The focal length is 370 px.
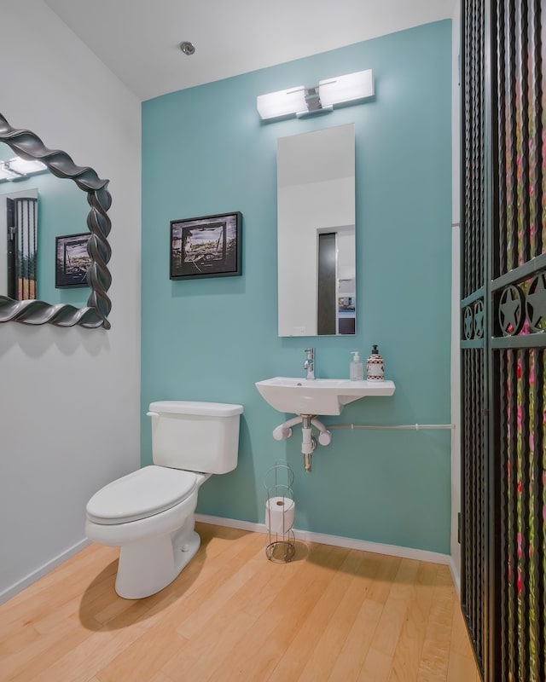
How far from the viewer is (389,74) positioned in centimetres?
188

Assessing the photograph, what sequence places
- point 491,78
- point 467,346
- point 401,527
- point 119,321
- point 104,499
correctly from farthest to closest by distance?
point 119,321
point 401,527
point 104,499
point 467,346
point 491,78

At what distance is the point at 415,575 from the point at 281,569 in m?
0.61

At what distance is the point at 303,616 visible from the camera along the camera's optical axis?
1464mm

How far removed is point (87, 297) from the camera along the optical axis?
1.99 m

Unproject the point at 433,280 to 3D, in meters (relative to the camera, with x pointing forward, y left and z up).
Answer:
(1.82, -0.78, 0.29)

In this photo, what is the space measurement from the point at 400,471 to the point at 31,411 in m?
1.77

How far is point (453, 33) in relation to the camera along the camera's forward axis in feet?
5.81

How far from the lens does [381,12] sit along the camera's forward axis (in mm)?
1772

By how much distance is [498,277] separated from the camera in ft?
3.19

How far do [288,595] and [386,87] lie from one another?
8.00 feet

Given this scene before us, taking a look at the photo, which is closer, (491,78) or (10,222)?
(491,78)

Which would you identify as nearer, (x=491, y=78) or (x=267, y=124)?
(x=491, y=78)

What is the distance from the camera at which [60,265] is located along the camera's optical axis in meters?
1.84

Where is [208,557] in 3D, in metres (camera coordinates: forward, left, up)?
(1.87, 0.32, -1.08)

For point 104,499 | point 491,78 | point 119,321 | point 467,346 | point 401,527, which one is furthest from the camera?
point 119,321

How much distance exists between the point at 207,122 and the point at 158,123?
0.36m

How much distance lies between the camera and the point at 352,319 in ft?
6.29

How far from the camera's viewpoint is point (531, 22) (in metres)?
0.74

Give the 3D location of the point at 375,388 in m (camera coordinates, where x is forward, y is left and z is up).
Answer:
(1.60, -0.44, -0.20)

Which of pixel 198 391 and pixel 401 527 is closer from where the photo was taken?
pixel 401 527

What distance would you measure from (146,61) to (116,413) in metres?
2.02

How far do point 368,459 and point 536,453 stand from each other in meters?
1.24
